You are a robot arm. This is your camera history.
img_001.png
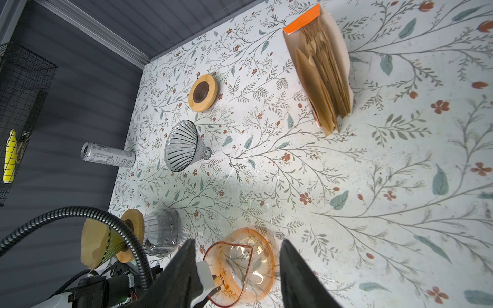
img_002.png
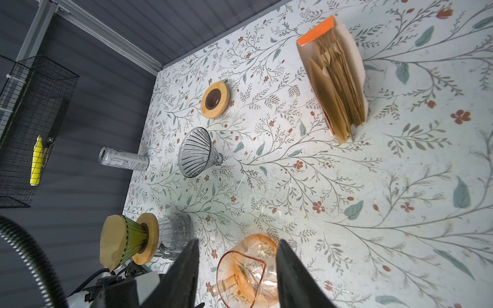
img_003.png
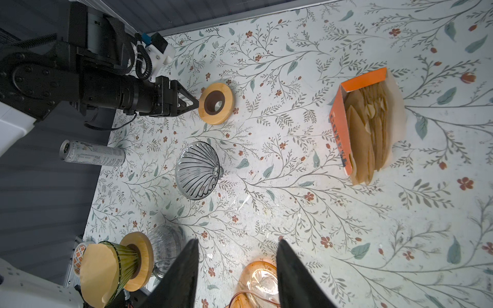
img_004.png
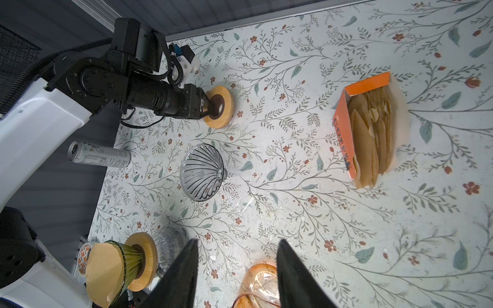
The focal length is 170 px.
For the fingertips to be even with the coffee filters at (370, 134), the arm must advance 15 cm.
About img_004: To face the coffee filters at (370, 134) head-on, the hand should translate 18 cm right and 0 cm up.
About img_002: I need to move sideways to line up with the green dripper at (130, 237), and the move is 21 cm left.
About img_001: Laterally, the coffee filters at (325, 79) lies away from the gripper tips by 13 cm right.
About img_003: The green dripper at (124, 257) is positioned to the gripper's left.
